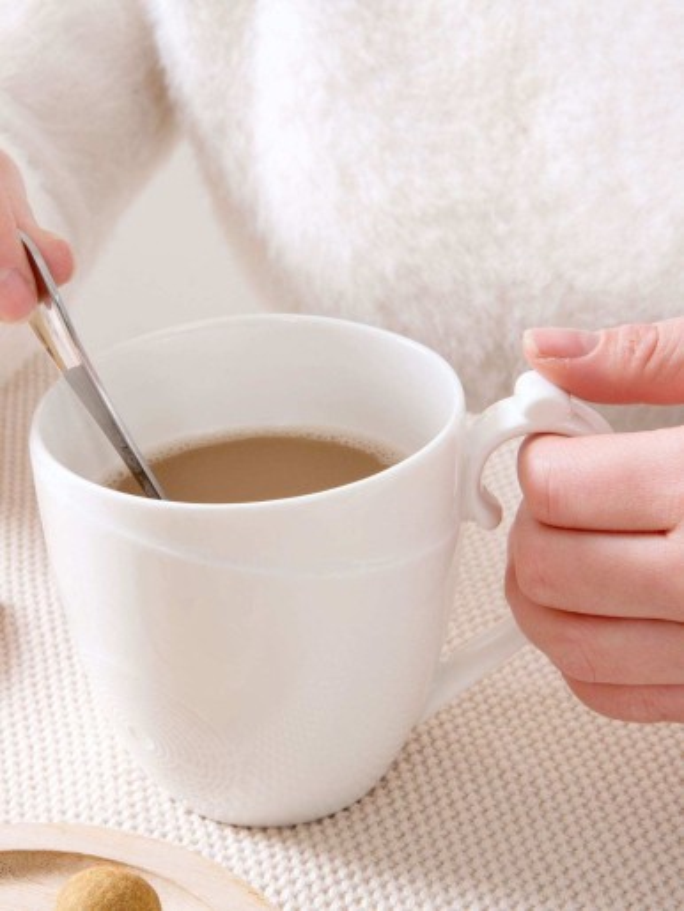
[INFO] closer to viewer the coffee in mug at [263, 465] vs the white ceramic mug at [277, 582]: white ceramic mug
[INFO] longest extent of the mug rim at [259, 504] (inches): 3
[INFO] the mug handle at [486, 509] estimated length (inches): 3
